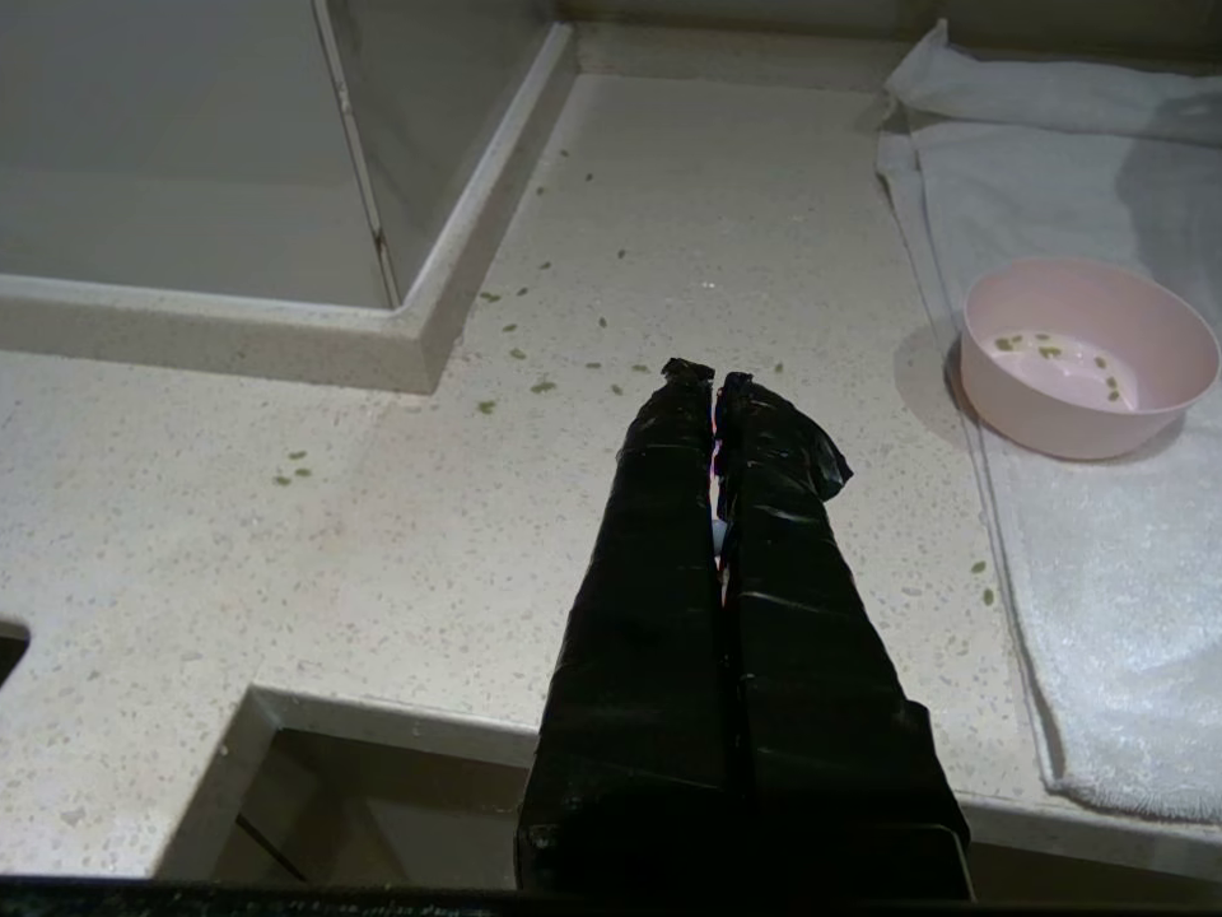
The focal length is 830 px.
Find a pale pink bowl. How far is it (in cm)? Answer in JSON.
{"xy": [1086, 348], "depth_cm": 46.3}
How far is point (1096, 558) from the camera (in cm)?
37.4
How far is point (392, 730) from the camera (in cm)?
34.1
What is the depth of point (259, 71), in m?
0.339
